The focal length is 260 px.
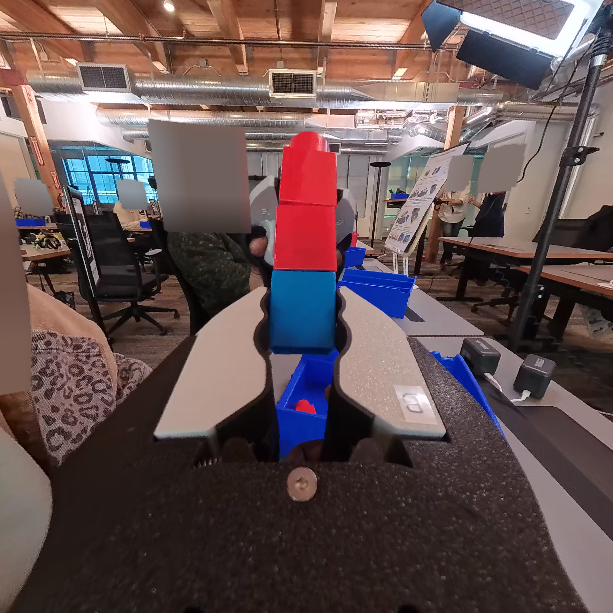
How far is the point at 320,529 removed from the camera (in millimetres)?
44

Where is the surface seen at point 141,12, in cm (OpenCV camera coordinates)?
(-217.1, -386.2, 338.0)

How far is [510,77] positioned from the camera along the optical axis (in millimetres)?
674

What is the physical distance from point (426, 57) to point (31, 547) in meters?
5.905

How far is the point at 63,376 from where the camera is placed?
25.5 cm

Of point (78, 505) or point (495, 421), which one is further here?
point (495, 421)

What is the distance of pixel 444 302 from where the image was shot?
309.8cm

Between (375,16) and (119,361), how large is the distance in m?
5.145

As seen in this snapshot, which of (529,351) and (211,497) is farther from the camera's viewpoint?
(529,351)

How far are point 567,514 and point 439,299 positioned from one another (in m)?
3.145

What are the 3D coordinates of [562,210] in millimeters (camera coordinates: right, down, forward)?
(4341, -1624, 4369)

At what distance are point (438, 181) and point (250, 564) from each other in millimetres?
1245

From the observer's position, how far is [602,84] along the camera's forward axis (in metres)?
3.845

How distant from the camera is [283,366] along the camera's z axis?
594 mm

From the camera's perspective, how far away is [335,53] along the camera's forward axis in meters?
4.041

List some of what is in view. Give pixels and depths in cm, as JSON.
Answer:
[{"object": "blue block", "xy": [301, 312], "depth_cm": 12.1}]

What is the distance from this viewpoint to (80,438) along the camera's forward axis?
25.1 centimetres

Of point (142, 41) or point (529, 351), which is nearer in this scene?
point (529, 351)
